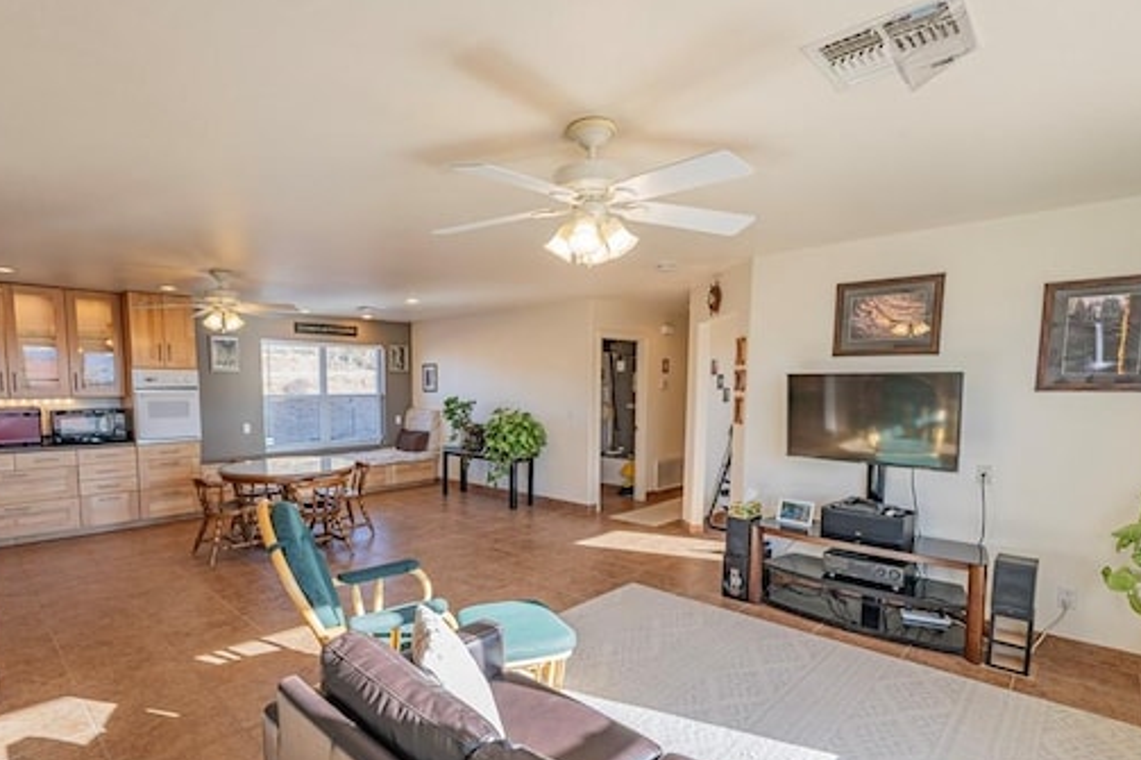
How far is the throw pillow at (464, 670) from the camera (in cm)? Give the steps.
Edge pixels: (416, 612), (503, 738)
Physical size ≈ 43.9 cm
Apparent size = √((503 - 416)² + (738 - 612)²) = 153 px
Focal length ≈ 620 px
Depth = focal length × physical size / apparent size = 620 × 43.9 / 153 = 177.9 cm
